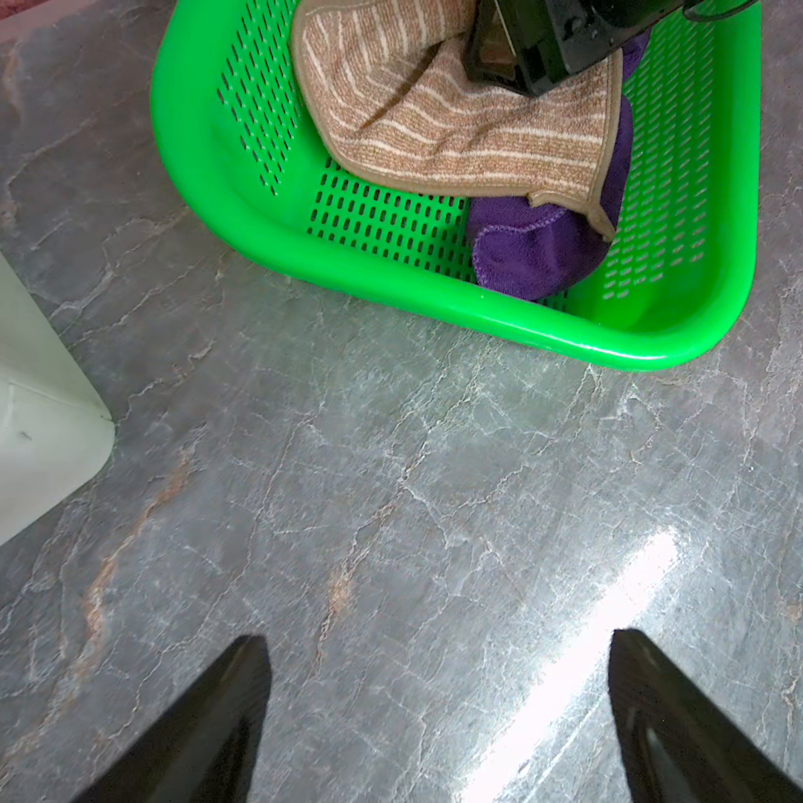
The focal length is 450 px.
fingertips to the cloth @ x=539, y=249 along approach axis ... 23.0 centimetres.
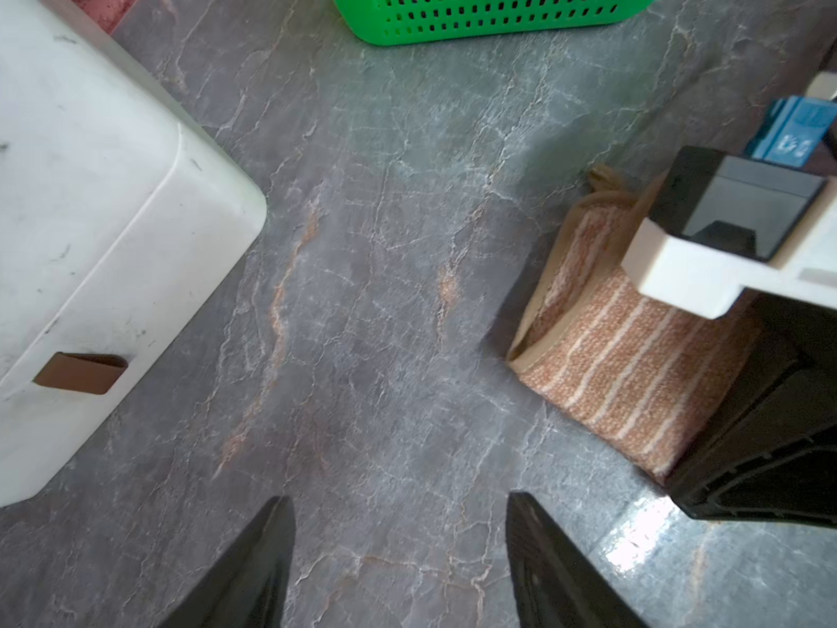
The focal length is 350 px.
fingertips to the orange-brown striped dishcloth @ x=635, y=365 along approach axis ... 8.2 centimetres.
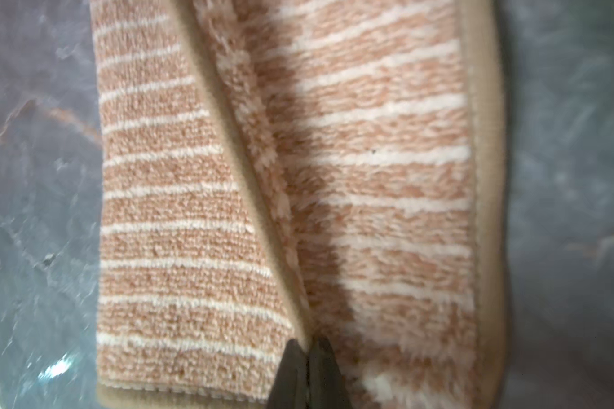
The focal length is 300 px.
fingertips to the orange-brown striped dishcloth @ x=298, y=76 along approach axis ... 3.8 centimetres.
